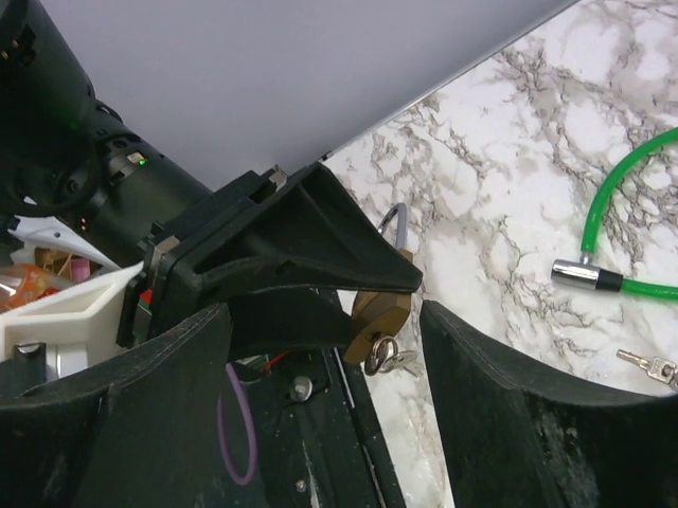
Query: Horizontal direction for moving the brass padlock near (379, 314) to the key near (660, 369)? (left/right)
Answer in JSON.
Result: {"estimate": "right"}
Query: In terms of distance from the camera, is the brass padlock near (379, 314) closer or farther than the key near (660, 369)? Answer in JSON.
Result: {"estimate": "closer"}
